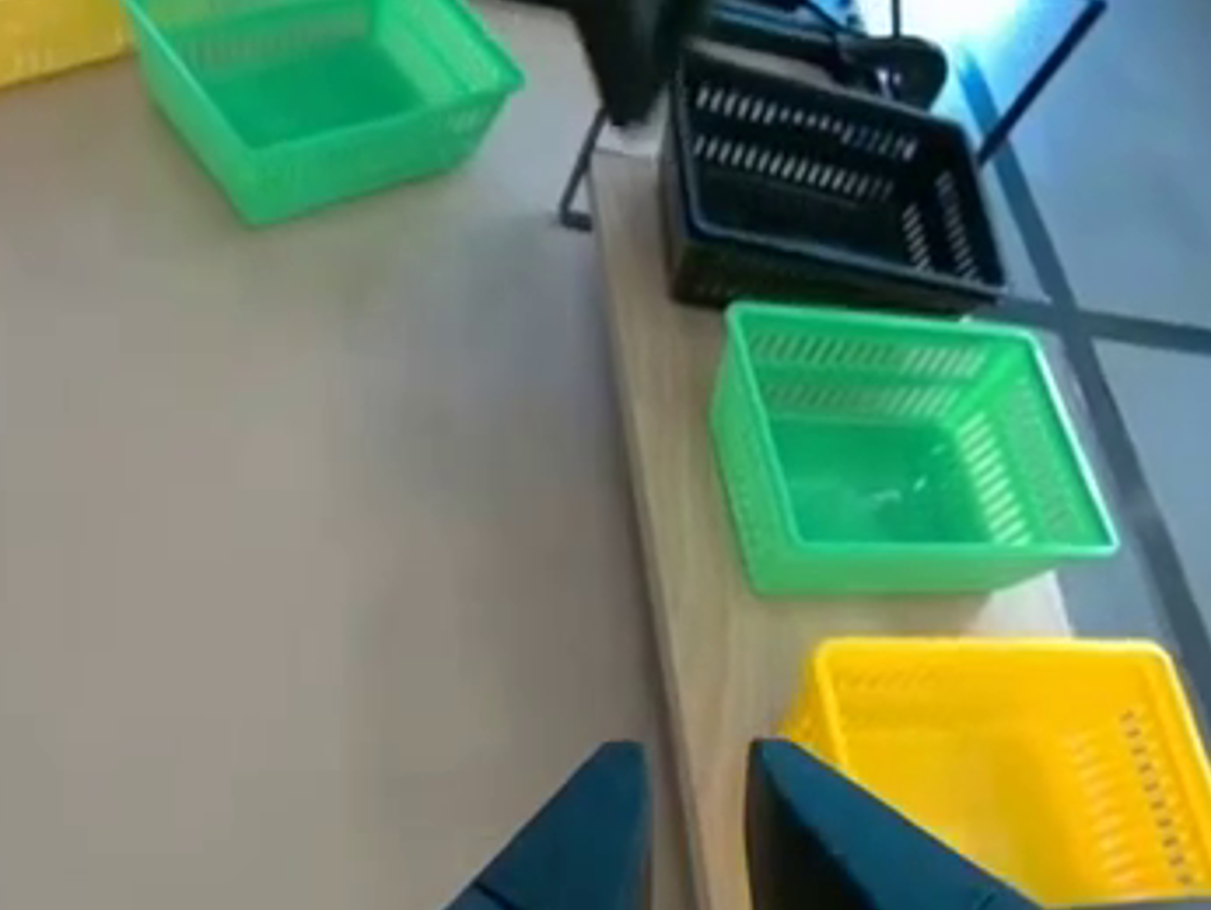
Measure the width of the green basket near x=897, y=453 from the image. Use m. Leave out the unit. 0.152
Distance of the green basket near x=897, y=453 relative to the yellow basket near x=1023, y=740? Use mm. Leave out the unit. 143
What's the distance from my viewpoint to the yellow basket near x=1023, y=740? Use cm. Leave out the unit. 44.8
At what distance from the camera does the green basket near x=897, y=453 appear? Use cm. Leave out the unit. 51.3
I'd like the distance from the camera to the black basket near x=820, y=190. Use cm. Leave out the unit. 56.6
